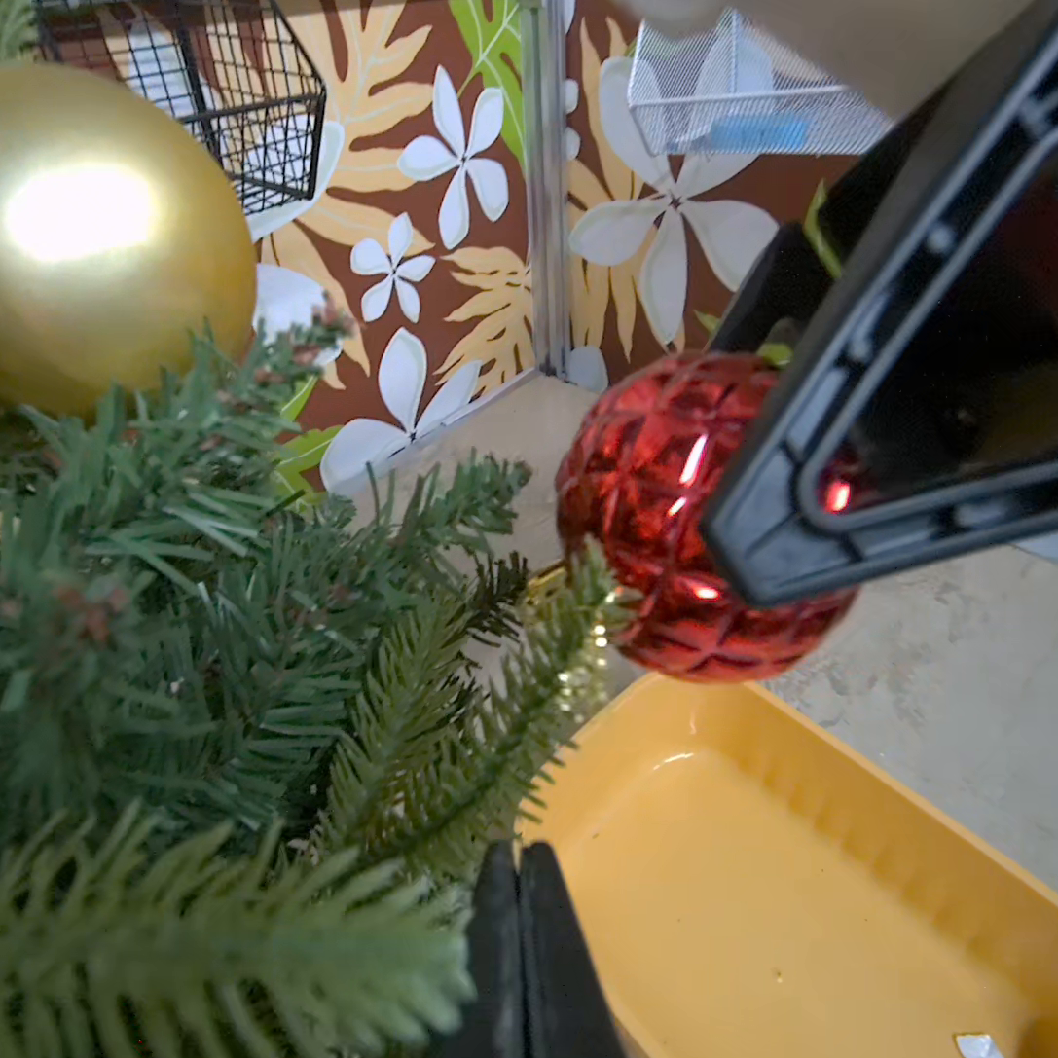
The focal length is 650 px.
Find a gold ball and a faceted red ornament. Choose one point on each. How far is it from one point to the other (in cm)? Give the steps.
Gold ball: pixel (63, 249), depth ≈ 9.8 cm
Faceted red ornament: pixel (661, 432), depth ≈ 10.9 cm
Offset across the image ≈ 9.5 cm
Depth offset = 10.9 - 9.8 = 1.1 cm
Straight-line distance = sqrt(offset across the image^2 + depth offset^2) = sqrt(9.5^2 + 1.1^2) = 9.6 cm
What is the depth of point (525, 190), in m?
0.720
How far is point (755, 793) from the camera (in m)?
0.369
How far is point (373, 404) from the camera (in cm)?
67.1
